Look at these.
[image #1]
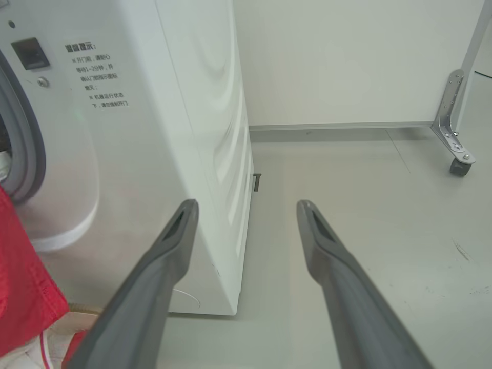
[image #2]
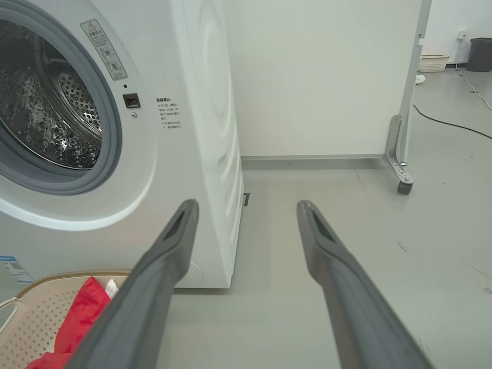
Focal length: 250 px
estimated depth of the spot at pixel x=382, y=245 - 67.7 cm
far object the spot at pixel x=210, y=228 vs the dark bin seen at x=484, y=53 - the dark bin seen at x=484, y=53
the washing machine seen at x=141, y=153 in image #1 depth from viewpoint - 20.3 cm
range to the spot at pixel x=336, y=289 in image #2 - 7.0 cm
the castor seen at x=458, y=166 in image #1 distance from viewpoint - 64.3 cm
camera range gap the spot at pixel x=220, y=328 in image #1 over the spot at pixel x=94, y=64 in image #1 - 27.6 cm
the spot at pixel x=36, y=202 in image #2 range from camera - 46.8 cm
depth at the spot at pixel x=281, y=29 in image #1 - 61.1 cm
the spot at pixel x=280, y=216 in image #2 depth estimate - 80.2 cm
